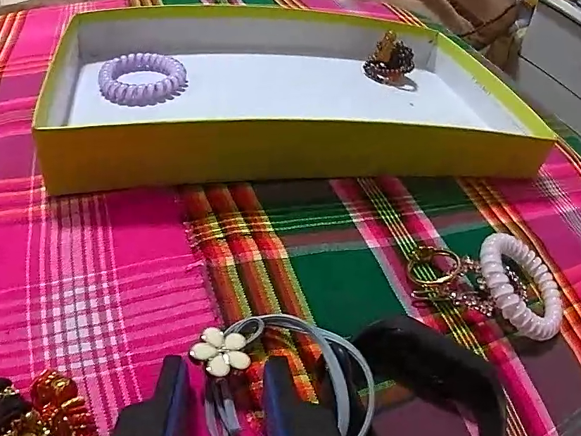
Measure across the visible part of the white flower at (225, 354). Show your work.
Real size ~ 1.6 cm
Edge pixels: (200, 336), (245, 368)
Size in pixels = sqrt((245 - 200)**2 + (368 - 336)**2) = 55 px
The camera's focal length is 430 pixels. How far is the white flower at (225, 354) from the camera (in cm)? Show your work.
Distance from the camera = focal length * real size / size in pixels = 430 * 1.6 / 55 = 12.5 cm
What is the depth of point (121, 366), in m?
0.128
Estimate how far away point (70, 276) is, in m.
0.148
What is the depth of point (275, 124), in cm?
16.4
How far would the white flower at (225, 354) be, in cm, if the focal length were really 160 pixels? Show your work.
Distance from the camera = focal length * real size / size in pixels = 160 * 1.6 / 55 = 4.7 cm
